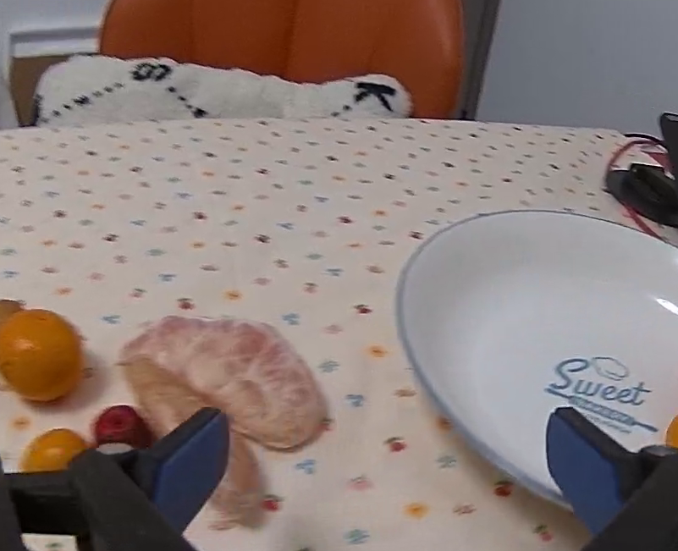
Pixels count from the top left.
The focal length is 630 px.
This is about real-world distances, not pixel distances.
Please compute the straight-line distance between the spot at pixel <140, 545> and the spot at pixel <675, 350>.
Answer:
30.2 centimeters
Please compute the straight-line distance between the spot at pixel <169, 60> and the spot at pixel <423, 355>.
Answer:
63.1 centimeters
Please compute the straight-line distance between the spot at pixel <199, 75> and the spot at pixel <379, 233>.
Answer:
45.4 centimeters
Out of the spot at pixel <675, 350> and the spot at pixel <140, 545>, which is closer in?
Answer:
the spot at pixel <140, 545>
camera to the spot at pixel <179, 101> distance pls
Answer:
70.9 centimeters
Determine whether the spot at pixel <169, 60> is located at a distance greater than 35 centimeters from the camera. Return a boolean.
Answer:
true
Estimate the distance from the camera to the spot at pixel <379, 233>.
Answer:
37.6 centimeters
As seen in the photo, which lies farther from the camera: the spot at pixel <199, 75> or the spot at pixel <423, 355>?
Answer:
the spot at pixel <199, 75>
